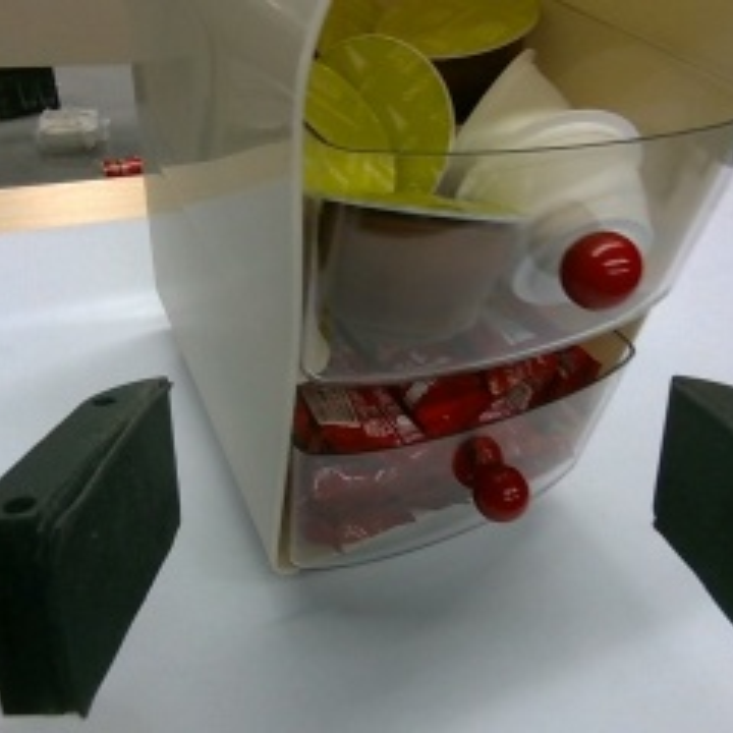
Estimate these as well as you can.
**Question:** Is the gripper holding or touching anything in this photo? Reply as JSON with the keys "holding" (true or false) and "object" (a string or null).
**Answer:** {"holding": false, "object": null}

**Question:** Width of the red knob seen at x=600, y=270 please. Tell me briefly.
**Answer:** Something like 0.7 in.

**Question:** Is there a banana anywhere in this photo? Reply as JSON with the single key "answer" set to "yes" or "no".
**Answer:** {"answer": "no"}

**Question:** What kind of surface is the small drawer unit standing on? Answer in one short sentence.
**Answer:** It is standing on a smooth white surface.

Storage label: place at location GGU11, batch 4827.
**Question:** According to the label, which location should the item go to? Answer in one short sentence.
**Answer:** The item should go to location GGU11.

**Question:** distance from camera to the red knob seen at x=600, y=270? Answer in a sentence.
**Answer:** It's roughly 5.5 in from the lens.

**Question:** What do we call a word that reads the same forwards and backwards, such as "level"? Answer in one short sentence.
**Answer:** It is called a palindrome.

